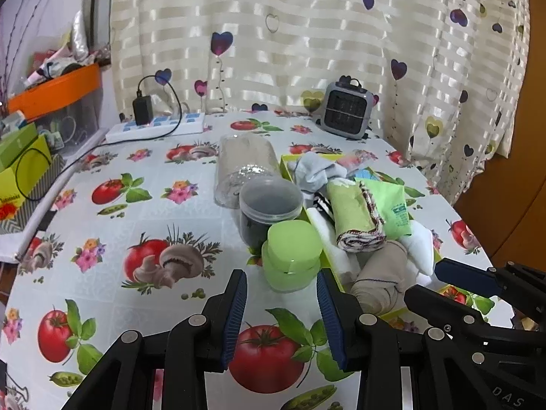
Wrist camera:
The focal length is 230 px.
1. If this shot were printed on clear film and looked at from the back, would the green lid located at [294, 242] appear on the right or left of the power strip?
left
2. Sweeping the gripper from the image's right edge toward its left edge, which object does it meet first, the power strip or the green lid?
the green lid
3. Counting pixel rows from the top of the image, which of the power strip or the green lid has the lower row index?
the power strip
